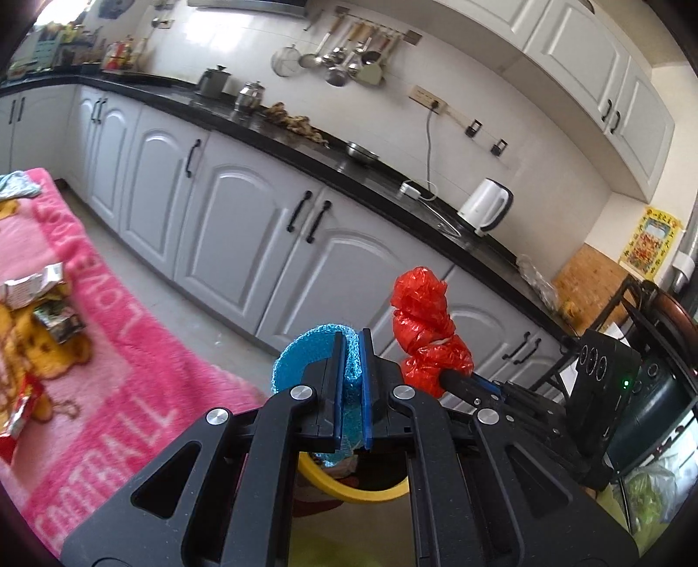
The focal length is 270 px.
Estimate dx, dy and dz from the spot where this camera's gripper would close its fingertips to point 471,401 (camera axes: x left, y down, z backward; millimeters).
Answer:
(-92, 58, -41)

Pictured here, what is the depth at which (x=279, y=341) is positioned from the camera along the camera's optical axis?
2.968ft

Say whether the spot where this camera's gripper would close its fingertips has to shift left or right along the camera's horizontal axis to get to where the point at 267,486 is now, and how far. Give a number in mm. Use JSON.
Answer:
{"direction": "left", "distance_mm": 18}

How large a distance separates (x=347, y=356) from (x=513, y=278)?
848 mm

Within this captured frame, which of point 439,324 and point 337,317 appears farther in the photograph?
point 337,317

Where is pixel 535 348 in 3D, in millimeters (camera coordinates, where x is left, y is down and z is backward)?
(-626, 236, -720)

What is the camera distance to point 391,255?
2.288ft

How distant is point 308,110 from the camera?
1052mm

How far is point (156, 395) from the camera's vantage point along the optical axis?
204 millimetres

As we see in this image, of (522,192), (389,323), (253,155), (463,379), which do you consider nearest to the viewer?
(463,379)

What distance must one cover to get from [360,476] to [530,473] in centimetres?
55.0

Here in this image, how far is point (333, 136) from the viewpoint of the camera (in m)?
1.080

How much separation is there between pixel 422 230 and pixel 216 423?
637 millimetres

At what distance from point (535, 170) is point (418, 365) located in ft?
4.170

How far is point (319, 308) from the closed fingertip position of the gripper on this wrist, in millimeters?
688

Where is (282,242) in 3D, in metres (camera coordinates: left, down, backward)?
(0.189, -0.100, -0.740)

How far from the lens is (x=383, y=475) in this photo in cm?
40.5

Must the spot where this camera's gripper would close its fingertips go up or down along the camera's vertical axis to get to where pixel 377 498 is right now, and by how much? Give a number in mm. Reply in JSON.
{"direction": "down", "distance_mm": 262}

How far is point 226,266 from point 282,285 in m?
0.206

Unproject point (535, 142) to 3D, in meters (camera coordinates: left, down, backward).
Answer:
(-0.877, -0.636, -0.915)

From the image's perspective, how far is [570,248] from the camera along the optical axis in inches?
42.06

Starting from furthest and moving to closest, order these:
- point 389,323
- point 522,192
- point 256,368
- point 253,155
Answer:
point 522,192 > point 256,368 > point 389,323 > point 253,155

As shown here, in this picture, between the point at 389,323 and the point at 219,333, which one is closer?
the point at 389,323

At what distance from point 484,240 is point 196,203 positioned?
1143 mm

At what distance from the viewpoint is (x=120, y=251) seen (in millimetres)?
906

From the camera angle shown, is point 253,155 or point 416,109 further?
point 416,109

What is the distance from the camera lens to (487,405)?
0.157 meters
